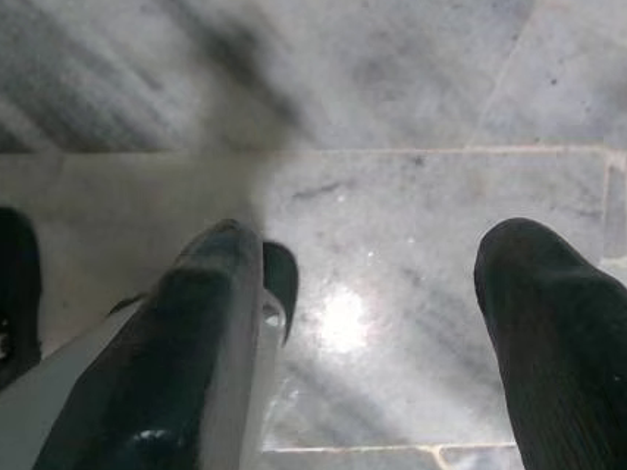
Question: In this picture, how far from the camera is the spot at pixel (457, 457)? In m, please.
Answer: 0.651 m.

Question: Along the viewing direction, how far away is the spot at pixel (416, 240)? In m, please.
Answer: 0.640 m.

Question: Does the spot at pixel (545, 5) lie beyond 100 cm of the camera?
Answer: No.

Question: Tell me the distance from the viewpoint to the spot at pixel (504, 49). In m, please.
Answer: 0.634 m.

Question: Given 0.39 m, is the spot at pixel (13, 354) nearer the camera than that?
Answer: No.

